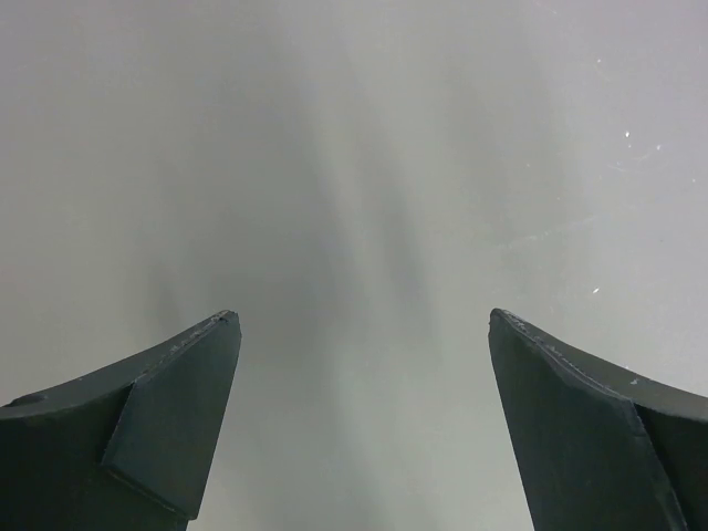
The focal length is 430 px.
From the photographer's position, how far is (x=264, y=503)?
0.796 feet

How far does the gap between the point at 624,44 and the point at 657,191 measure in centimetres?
8.8

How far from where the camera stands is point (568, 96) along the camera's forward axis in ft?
0.807

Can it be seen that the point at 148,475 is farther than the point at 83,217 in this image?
No

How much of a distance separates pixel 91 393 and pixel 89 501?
1.8cm

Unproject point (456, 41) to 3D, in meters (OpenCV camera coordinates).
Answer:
(0.054, -0.125, 0.239)

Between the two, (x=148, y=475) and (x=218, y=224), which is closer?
(x=148, y=475)

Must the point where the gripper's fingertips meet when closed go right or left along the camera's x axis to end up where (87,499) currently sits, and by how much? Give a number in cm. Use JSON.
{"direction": "left", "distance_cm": 4.6}

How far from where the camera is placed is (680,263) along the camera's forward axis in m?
0.258

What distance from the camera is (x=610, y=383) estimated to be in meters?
0.084

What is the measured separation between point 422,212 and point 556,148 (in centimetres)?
8.7

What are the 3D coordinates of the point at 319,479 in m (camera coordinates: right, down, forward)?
(-0.023, 0.122, 0.245)

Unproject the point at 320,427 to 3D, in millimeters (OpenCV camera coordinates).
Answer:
(-22, 91, 243)

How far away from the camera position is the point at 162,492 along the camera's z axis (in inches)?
3.72

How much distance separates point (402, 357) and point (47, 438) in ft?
0.652

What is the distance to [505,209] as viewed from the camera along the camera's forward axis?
24.6 cm

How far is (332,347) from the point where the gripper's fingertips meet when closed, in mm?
97

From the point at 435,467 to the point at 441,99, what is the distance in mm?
211

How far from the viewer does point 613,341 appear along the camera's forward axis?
0.841ft

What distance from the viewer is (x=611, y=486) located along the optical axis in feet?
0.246

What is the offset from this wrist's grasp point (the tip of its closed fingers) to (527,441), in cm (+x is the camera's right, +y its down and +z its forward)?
(4.4, 2.8, -3.4)

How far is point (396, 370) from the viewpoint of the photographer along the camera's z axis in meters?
0.245

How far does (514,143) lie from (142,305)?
0.225 m

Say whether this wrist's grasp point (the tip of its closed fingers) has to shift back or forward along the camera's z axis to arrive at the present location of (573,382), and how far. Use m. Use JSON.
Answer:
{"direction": "back", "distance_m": 0.061}
